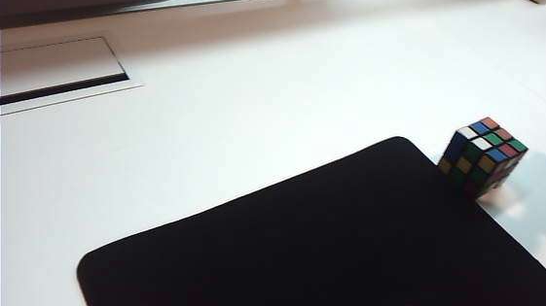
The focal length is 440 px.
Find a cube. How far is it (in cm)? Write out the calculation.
Position in the image: (483, 153)
Opposite edges: (457, 186), (501, 127)
Span in pixels = sqrt((501 - 457)**2 + (186 - 127)**2) = 74 px
Actual span ~ 7.8 cm
Distance from the camera = focal length * actual span / span in pixels = 440 * 7.8 / 74 = 46.4 cm
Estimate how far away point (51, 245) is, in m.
0.348
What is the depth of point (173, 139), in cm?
45.3
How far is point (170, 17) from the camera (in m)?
0.612
